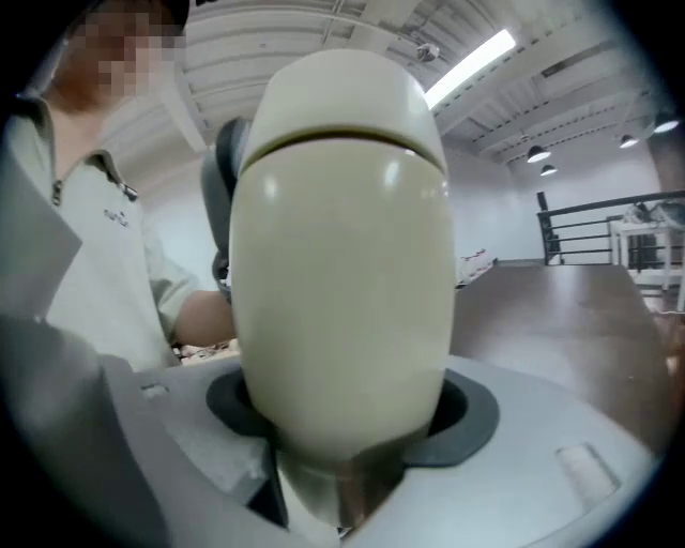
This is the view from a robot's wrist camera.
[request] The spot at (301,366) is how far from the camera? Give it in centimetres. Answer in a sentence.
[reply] The range from the camera to the spot at (301,366) is 8.4 cm.
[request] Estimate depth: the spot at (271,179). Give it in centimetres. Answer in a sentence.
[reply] The spot at (271,179) has a depth from the camera of 8.4 cm.
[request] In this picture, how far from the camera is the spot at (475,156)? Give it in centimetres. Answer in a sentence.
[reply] The spot at (475,156) lies at roughly 251.8 cm from the camera.
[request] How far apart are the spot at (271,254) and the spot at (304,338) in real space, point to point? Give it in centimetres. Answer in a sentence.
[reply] The spot at (271,254) and the spot at (304,338) sit about 5.0 cm from each other.
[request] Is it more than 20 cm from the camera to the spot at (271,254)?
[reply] No.
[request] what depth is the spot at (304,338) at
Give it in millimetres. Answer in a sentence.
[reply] In this image, the depth of the spot at (304,338) is roughly 84 mm.
